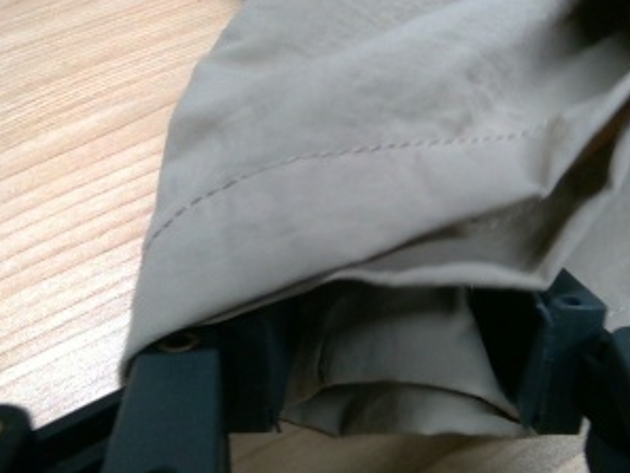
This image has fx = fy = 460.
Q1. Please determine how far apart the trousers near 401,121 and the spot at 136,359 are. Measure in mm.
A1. 60

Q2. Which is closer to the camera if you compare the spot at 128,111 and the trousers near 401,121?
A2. trousers near 401,121

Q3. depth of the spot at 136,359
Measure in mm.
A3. 67

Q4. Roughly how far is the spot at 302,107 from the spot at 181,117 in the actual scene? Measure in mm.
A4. 27

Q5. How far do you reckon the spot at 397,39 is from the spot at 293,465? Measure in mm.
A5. 92

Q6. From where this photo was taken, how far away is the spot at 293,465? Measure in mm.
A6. 97

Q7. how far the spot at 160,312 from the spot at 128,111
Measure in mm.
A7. 108

